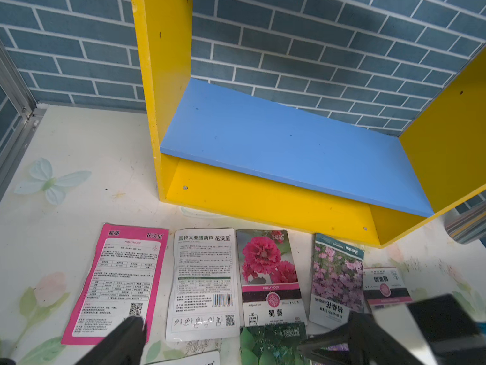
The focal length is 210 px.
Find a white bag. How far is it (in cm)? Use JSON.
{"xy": [201, 282], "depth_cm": 36.8}
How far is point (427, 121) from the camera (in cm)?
44.1
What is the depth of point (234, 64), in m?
0.541
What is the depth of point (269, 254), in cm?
42.5
